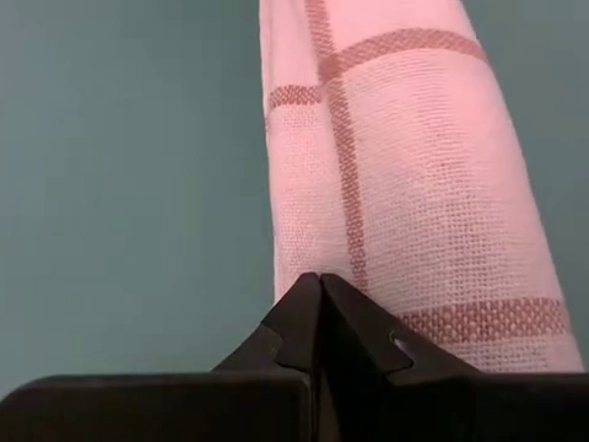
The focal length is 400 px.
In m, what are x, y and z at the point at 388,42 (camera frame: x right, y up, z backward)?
(0.025, 0.048, -0.107)

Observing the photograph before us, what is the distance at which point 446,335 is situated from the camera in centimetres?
9.0

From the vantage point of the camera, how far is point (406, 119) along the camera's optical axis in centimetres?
10.1

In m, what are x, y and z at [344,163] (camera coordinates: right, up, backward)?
(0.013, 0.015, -0.106)

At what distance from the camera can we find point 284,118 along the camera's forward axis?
0.112 metres

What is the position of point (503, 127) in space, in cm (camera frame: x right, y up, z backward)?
(5.4, 2.4, -10.3)

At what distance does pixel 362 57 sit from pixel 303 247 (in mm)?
54

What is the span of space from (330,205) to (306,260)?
16mm

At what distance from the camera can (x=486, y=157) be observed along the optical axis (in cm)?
9.8

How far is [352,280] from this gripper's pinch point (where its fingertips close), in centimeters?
1.3

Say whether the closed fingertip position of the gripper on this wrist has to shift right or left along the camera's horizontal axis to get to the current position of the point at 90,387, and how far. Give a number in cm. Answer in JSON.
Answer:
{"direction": "left", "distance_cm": 2.5}

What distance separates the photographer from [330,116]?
110 millimetres

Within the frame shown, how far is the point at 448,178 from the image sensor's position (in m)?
0.096

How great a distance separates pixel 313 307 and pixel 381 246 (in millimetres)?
26

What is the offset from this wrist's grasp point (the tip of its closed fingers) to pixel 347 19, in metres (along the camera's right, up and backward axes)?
(0.008, 0.077, -0.003)

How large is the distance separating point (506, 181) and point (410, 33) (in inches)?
1.81

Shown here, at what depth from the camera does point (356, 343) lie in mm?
72

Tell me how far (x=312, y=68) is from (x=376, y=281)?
63mm

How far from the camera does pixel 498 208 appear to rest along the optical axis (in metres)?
0.095

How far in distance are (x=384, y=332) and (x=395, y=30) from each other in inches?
3.17

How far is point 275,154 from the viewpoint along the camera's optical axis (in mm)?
113
